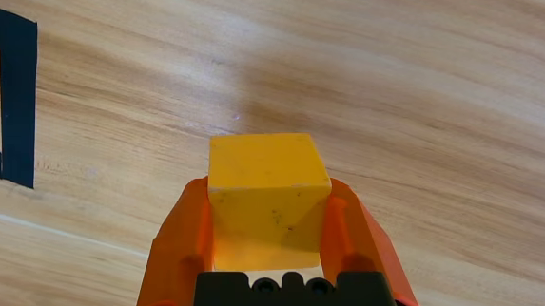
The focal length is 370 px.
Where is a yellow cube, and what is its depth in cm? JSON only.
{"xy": [267, 179], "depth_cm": 12.5}
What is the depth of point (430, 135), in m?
0.198
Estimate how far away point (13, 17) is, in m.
0.186
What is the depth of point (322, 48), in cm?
18.2
